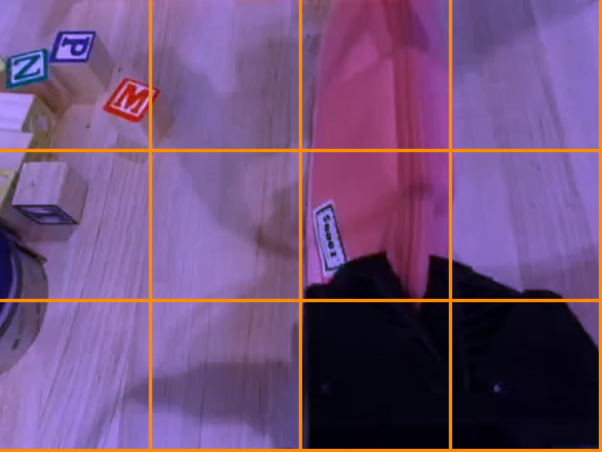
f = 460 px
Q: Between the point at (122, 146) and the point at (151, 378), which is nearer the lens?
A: The point at (151, 378)
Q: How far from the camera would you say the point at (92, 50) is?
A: ~32.0 centimeters
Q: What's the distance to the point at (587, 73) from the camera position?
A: ~32.5 centimeters
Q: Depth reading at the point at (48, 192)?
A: ~27.5 centimeters
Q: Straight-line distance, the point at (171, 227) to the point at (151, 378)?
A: ~9.3 centimeters
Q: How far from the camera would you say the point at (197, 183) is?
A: ~30.5 centimeters
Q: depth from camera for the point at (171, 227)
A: ~29.3 centimeters
